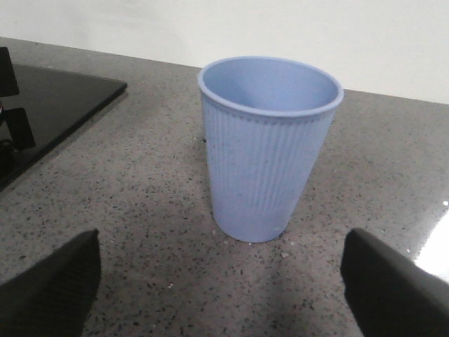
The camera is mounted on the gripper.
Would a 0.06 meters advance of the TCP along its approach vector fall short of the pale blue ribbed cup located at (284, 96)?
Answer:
Yes.
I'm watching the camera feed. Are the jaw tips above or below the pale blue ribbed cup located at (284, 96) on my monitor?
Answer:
Below.
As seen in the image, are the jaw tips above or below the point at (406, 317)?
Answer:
Above.
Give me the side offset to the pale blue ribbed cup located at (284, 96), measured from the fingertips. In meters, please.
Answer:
Right by 0.038 meters.
